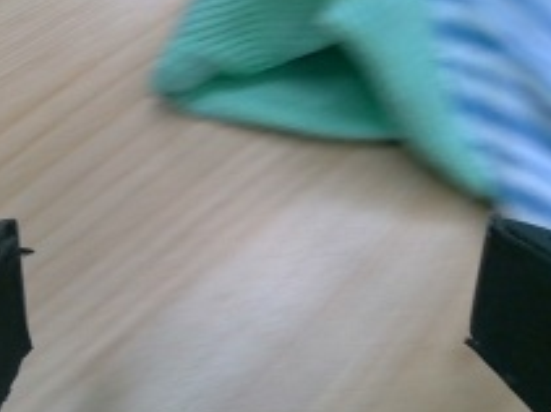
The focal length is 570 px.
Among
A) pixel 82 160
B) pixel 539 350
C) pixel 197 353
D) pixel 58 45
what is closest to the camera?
pixel 539 350

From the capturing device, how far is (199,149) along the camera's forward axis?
16.2 cm

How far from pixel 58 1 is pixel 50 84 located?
38 millimetres

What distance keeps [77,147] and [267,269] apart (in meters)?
0.066

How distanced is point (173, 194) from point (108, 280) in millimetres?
30

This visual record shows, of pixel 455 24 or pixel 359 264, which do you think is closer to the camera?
pixel 359 264

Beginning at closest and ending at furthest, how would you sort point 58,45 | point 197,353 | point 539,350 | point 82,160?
point 539,350, point 197,353, point 82,160, point 58,45

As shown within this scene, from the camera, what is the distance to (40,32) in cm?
18.0

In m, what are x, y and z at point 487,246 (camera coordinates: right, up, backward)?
(0.034, -0.007, -0.099)

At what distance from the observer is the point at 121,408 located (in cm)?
12.5

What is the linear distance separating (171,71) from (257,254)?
0.058m

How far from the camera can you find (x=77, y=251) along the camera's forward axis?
143mm

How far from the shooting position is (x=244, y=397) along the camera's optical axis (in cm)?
12.9

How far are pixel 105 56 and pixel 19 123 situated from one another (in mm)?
36

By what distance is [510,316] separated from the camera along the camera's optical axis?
9.5 cm

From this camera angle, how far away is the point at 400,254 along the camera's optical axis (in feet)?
0.494

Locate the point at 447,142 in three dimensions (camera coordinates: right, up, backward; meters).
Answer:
(0.044, 0.017, -0.158)

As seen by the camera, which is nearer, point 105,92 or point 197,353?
point 197,353

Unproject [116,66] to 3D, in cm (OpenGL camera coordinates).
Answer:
(-5.0, 4.4, -17.5)

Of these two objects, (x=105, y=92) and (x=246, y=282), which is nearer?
(x=246, y=282)

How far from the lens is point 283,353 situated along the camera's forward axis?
0.135m

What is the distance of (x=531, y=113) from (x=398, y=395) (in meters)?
0.085

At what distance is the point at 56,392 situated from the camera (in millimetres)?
126
